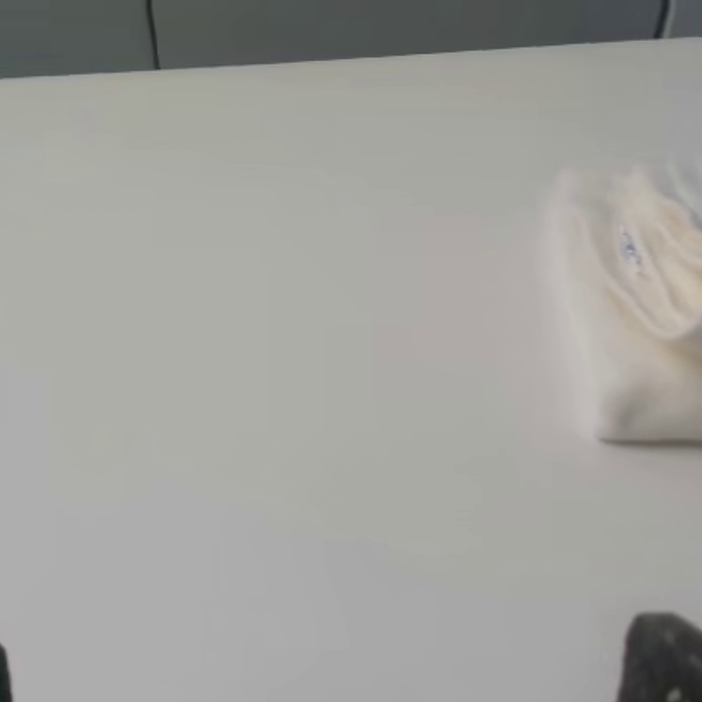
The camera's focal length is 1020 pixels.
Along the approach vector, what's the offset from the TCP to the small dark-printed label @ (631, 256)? 38.2 centimeters
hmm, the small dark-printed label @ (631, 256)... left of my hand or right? right
